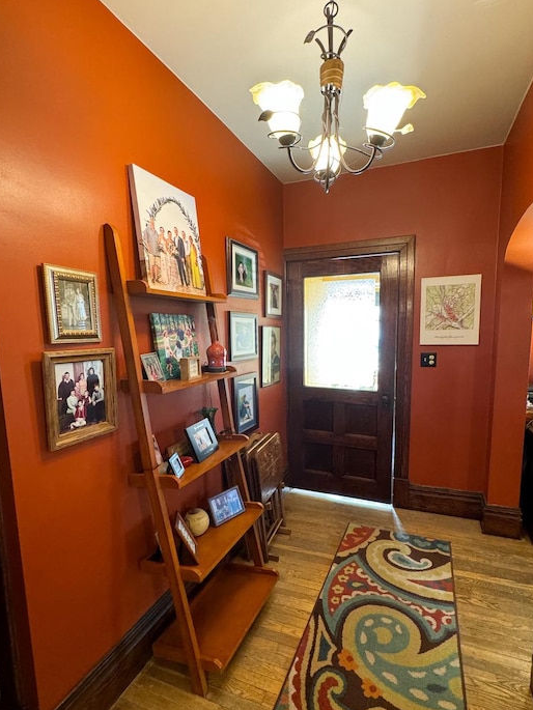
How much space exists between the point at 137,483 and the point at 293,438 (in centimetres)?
200

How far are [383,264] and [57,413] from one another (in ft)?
8.28

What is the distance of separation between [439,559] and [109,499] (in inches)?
81.4

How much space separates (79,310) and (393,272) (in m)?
2.35

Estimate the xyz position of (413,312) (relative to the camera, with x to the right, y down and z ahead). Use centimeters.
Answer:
(119, -33, 278)

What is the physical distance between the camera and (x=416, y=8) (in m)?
1.46

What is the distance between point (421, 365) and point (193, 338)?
1868mm

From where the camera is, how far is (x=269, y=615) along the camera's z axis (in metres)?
1.81

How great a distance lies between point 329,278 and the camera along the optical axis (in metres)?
3.07

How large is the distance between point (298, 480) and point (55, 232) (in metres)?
2.78

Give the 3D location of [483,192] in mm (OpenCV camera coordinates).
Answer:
(1602, -1185, 2556)

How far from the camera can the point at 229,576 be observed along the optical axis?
2.01 metres

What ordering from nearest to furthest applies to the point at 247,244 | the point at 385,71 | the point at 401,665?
the point at 401,665
the point at 385,71
the point at 247,244

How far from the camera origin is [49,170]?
1260 mm

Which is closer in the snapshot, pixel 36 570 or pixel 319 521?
pixel 36 570

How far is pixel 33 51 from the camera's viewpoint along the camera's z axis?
4.02 ft

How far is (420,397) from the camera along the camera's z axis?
2789mm

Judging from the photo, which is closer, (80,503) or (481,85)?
(80,503)

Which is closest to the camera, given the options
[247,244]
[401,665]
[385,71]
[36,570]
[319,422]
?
[36,570]

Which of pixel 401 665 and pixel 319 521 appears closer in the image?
pixel 401 665

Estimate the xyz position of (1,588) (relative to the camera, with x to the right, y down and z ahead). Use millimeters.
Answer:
(-846, 754, 1136)

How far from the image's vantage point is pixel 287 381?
3.26 meters

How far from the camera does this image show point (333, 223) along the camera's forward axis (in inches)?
118
